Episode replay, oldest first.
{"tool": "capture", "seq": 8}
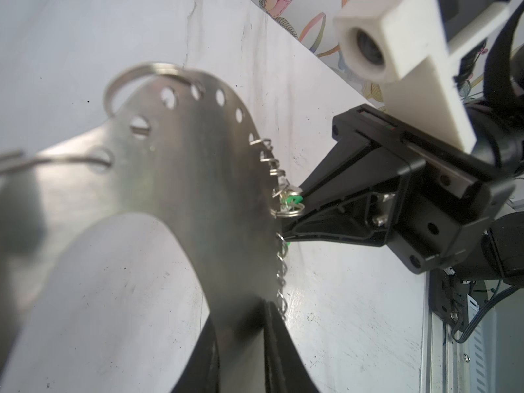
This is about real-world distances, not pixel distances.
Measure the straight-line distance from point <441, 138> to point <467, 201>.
3.5 cm

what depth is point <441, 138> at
13.0 cm

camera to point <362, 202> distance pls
14.6 cm

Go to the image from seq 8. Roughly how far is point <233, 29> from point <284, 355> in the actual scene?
47.5 cm

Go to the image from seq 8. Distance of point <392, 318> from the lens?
32.8 cm

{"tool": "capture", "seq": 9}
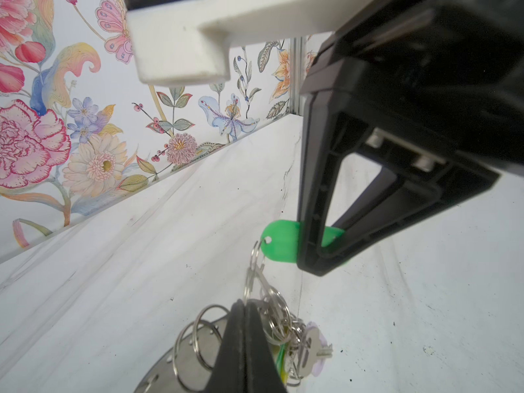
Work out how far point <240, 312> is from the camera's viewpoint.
8.4 cm

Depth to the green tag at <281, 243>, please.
11.7 cm

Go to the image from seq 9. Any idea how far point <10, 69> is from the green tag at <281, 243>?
49.1 cm

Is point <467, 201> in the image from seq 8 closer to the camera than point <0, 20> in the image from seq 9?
yep

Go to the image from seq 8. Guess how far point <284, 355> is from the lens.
6.5 cm

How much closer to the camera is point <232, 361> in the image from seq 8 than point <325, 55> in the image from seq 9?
4.3 cm

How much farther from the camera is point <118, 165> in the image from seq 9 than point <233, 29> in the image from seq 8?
7.3 cm

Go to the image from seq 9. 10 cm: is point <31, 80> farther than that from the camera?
yep

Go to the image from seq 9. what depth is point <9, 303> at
29.7 cm

